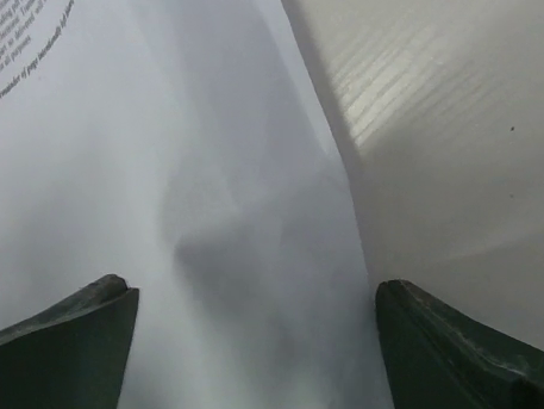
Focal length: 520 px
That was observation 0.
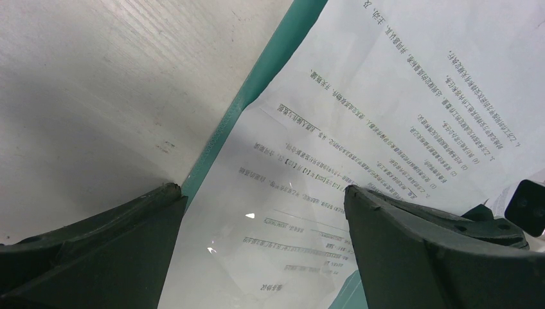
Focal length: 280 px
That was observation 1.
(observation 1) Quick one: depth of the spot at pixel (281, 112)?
16.9 cm.
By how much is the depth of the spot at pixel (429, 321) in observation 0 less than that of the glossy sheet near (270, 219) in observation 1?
9.3 cm.
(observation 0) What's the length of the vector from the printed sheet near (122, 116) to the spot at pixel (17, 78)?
5.2 cm.
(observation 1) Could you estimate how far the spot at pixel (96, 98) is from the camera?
11.6 cm.
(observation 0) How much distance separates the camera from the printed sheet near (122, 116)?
17.7 cm.
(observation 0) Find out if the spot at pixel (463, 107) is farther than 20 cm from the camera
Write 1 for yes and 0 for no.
0
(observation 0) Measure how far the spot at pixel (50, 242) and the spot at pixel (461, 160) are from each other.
15.8 cm.
